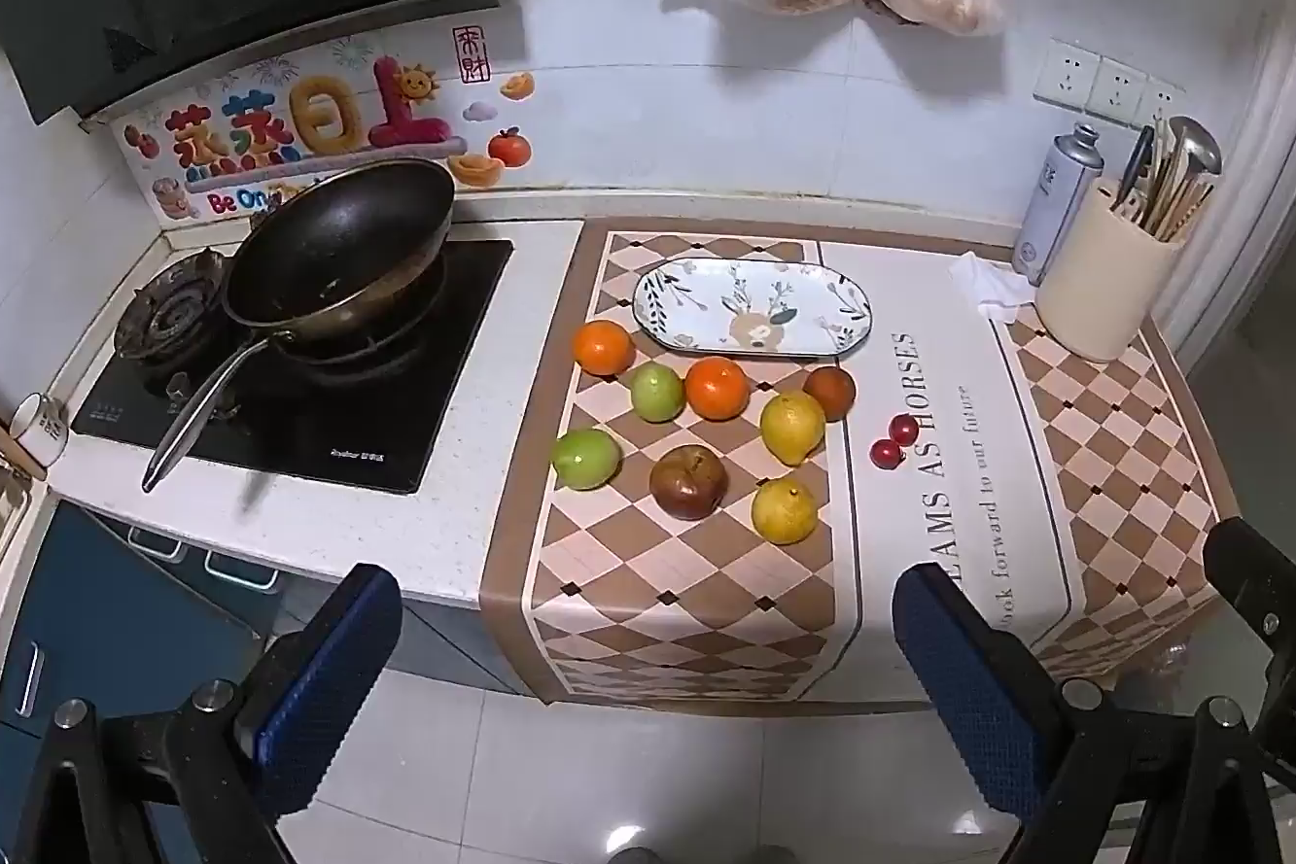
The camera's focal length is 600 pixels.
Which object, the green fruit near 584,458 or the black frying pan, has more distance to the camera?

the black frying pan

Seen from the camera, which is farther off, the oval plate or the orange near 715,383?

the oval plate

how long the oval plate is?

281mm

